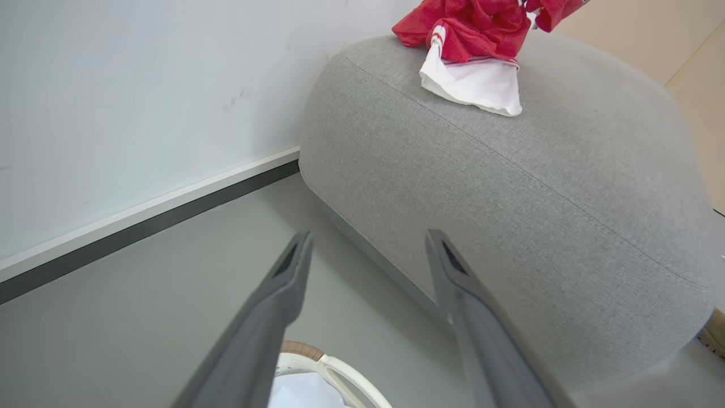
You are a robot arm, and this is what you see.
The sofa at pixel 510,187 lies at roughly 28 cm from the camera.
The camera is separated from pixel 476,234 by 31 cm.
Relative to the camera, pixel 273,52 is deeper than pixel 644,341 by 19 cm.
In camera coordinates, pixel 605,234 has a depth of 25 cm.
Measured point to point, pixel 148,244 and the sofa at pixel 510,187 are 56 cm apart.
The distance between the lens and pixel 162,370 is 36 cm.
